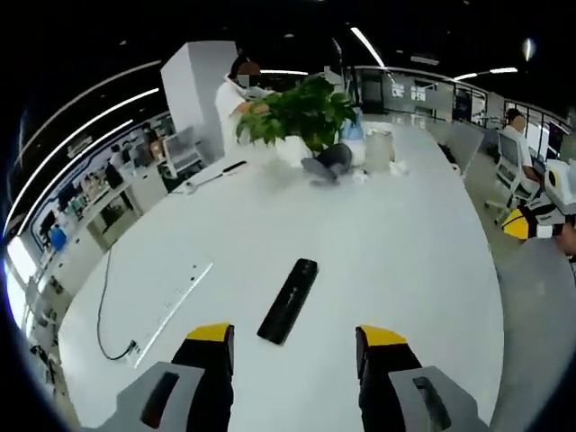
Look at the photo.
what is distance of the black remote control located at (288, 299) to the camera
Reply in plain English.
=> It's about 272 millimetres away.
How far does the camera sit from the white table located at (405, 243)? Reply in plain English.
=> About 322 millimetres.
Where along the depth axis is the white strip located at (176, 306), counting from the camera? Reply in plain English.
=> Looks like 291 millimetres.
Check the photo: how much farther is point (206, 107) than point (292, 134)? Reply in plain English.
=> About 1563 millimetres.
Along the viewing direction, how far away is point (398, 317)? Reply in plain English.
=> I'd estimate 225 millimetres.
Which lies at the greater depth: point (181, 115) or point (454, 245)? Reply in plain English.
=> The more distant is point (181, 115).
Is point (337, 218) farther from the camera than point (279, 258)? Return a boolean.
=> true
